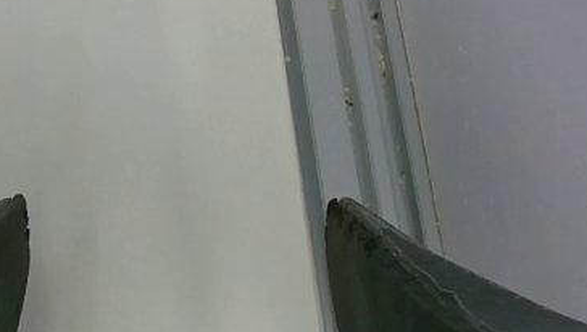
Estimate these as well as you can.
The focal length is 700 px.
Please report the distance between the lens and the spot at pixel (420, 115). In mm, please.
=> 416
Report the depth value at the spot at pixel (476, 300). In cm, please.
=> 9
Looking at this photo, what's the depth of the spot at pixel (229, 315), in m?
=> 0.31
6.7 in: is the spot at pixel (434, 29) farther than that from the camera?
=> Yep
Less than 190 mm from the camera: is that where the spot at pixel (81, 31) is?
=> Nope
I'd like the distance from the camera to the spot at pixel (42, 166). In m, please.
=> 0.30
